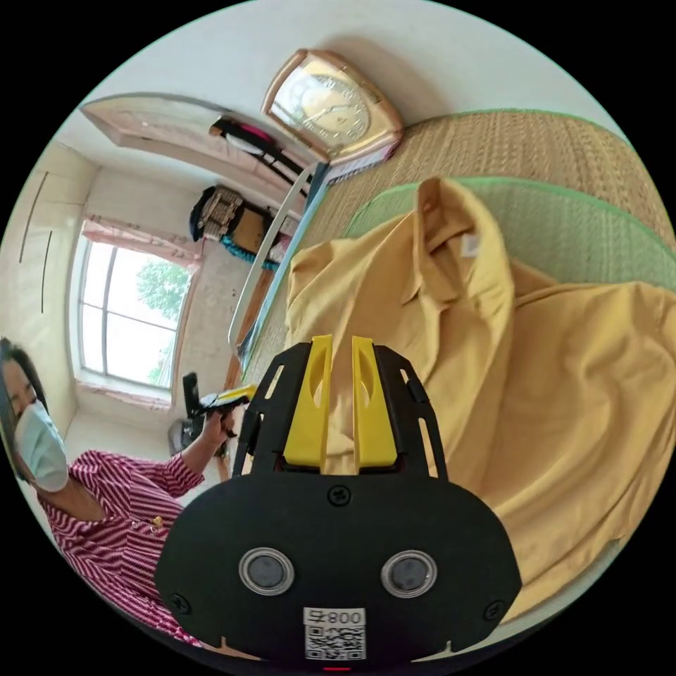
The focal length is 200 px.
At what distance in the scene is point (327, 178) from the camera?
0.626 m

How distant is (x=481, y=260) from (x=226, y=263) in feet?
10.053

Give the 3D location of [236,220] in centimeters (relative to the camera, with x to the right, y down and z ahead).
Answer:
(-109.0, -128.2, 166.9)

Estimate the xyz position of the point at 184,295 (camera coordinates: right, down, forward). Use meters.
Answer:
(-2.314, -0.720, 2.359)

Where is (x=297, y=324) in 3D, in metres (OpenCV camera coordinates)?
(-0.103, -0.045, 0.463)

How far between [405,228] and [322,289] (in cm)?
21.4

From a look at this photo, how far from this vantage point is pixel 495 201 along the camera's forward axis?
20.0 centimetres

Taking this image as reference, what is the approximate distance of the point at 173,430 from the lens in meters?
2.755

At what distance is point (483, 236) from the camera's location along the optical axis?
200 millimetres

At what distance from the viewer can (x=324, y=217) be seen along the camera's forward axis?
0.603m

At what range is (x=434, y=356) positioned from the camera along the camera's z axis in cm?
24.1

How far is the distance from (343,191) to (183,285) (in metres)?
2.986

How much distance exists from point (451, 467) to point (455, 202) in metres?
0.375

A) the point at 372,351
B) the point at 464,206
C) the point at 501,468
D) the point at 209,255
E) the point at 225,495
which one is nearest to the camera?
the point at 225,495

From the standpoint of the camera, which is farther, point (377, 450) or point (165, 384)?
point (165, 384)

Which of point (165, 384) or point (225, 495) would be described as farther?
point (165, 384)

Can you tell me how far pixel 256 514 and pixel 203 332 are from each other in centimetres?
341.7

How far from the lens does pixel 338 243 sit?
472mm

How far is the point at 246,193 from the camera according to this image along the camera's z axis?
4.870 ft

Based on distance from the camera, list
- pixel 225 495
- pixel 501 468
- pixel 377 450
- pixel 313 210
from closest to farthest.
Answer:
pixel 225 495 < pixel 377 450 < pixel 501 468 < pixel 313 210

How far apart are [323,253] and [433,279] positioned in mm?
341

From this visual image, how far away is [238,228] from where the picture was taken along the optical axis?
1754 millimetres

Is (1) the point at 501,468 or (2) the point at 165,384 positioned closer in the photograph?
(1) the point at 501,468
